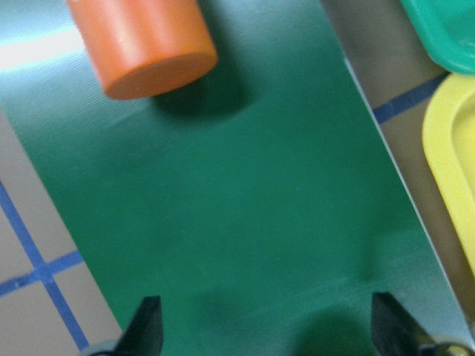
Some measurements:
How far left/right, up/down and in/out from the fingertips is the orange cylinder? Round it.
2 inches to the left / 4 inches up / 2 inches back
